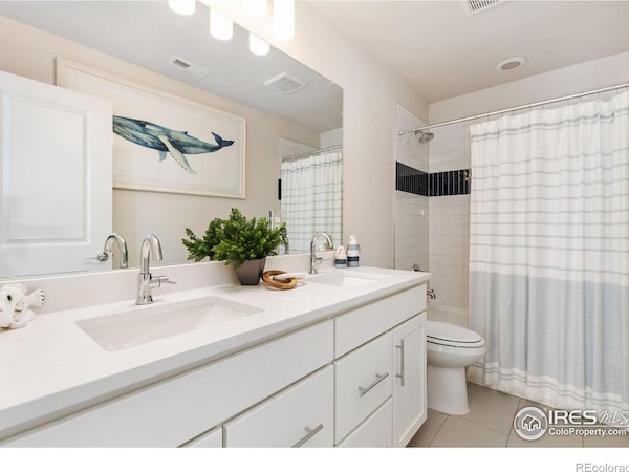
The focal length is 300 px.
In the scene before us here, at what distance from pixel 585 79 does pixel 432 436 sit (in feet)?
8.67

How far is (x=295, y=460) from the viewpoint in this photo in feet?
2.09

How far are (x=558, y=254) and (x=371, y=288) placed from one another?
4.77 ft

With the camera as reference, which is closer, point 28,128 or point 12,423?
point 12,423

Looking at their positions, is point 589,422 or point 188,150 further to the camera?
point 589,422

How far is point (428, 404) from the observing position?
1863 mm

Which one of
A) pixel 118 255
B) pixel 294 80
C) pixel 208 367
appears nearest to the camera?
pixel 208 367

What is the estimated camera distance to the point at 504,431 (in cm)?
164

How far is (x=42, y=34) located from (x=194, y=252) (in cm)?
77

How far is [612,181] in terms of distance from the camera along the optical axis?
173 cm

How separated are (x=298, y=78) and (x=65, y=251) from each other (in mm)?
1312

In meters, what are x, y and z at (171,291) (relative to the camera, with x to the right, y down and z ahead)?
(-0.51, 0.20, 1.08)

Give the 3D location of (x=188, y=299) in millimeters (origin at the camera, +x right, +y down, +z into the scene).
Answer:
(-417, 209, 993)

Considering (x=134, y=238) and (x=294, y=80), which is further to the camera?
(x=294, y=80)

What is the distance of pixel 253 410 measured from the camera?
0.71 meters

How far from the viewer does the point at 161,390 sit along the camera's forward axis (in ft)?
1.83

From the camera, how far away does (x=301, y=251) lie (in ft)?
5.37

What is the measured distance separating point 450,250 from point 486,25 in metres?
1.68

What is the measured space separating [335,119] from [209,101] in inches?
32.3

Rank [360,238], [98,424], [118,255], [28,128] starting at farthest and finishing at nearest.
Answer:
[360,238] > [118,255] > [28,128] > [98,424]

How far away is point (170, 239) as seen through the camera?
1102 mm

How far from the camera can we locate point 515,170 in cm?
201

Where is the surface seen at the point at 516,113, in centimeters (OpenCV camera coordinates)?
(165, -100, 253)
